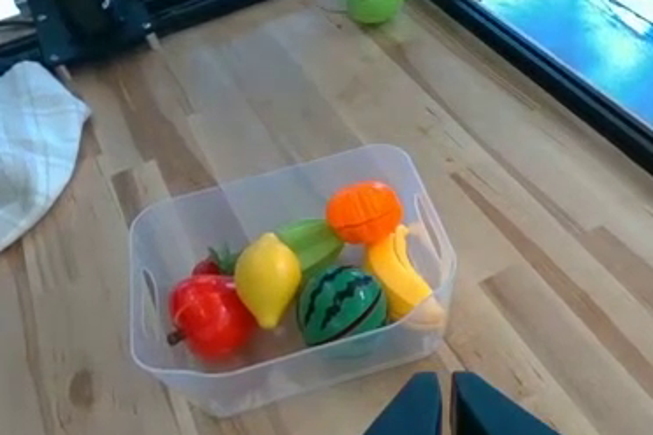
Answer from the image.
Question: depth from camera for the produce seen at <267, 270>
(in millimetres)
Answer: Looks like 371 millimetres.

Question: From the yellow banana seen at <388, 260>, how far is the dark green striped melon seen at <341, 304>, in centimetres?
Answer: Around 5.2 centimetres, point to point.

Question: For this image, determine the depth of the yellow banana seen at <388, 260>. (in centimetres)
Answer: Roughly 39.5 centimetres from the viewpoint.

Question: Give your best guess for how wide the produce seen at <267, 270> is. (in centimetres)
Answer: Around 4.7 centimetres across.

